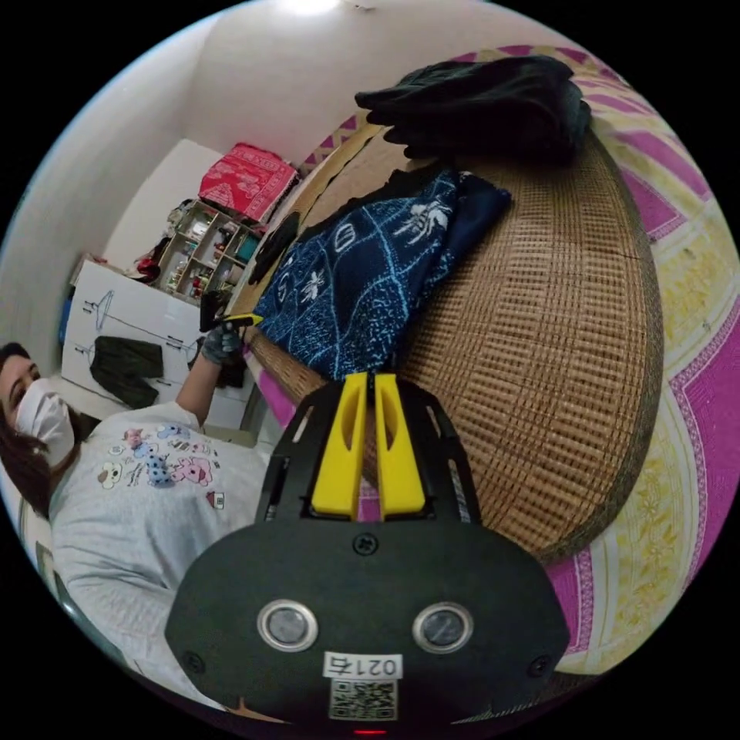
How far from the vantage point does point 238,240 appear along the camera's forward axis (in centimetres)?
223.2

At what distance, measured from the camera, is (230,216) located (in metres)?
1.98

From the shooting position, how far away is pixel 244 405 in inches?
103.02

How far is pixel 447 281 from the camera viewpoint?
0.667ft

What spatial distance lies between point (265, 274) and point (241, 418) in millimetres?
2459

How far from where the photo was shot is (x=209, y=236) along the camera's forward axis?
1.98 meters

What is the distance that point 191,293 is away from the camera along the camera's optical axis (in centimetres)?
210.3

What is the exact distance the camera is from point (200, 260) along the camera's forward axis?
2.00 metres

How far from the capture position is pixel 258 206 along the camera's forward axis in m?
1.93

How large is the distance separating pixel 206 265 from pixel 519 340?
10.436 feet

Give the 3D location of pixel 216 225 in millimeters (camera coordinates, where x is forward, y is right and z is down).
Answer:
(1973, -1978, -1920)

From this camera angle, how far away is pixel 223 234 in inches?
82.14

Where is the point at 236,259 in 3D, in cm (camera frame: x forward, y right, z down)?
(228.9, -176.2, -151.4)

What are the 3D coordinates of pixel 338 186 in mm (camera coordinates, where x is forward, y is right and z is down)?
(670, -133, -753)
